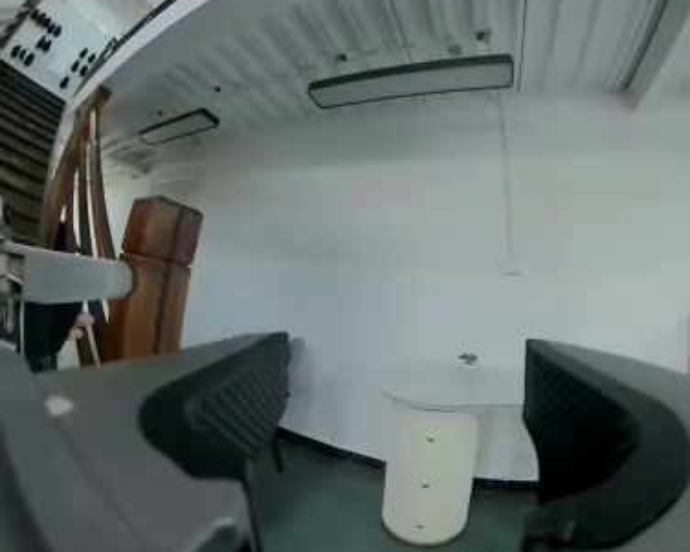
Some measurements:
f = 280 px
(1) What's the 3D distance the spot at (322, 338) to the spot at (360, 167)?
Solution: approx 120 cm
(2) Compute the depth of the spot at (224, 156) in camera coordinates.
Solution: I'd estimate 260 cm.
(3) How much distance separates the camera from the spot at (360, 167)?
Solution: About 187 cm.
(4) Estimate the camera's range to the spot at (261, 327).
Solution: 209 cm from the camera.
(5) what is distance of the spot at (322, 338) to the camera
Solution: About 186 cm.
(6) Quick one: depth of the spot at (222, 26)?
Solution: 106 cm, roughly.
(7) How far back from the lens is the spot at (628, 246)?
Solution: The camera is 106 cm from the spot at (628, 246).
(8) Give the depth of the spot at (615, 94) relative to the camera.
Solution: Around 104 cm.
